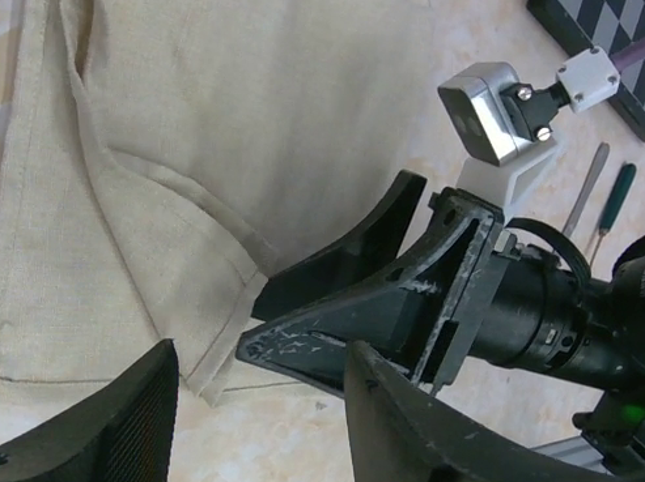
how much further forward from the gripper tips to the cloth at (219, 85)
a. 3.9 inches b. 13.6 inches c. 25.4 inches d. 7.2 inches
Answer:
d.
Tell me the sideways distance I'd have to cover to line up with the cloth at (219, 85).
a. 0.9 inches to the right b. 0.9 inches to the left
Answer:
b.
